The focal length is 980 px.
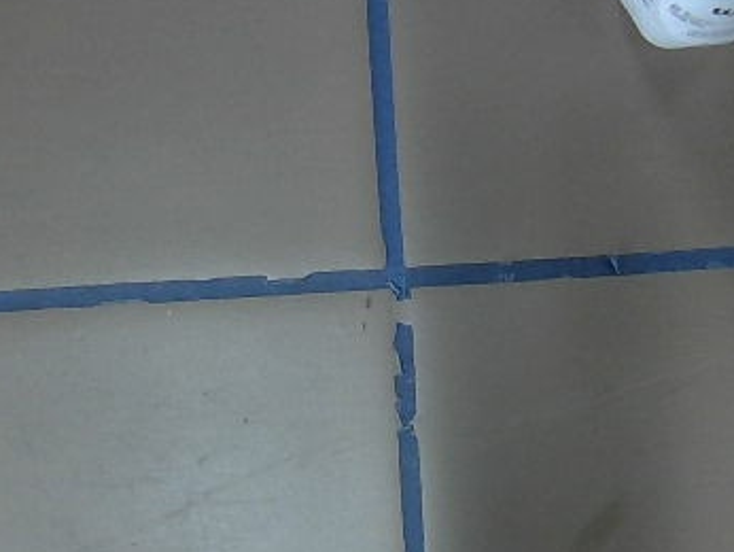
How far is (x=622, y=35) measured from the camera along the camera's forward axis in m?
0.466

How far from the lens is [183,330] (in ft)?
1.586

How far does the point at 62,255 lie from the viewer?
48.7 cm

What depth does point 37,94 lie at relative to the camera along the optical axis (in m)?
0.487

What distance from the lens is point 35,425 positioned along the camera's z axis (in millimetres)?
490

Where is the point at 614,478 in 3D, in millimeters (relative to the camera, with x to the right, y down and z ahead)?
(121, 99, 469)

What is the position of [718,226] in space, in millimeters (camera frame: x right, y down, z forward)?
(168, -24, 463)

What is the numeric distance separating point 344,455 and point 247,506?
5.5 cm

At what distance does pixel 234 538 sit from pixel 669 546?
0.215 metres

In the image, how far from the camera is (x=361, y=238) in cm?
47.6

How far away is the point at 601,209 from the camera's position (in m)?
0.468

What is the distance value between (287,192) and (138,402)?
126 millimetres

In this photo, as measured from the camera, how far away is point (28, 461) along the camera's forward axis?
490 mm

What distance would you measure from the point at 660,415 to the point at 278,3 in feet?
0.880

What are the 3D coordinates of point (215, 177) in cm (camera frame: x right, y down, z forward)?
(-7.2, -4.7, 48.1)

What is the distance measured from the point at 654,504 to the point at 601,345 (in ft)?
0.273

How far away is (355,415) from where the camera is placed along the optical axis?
478mm

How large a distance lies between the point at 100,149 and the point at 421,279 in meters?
0.165
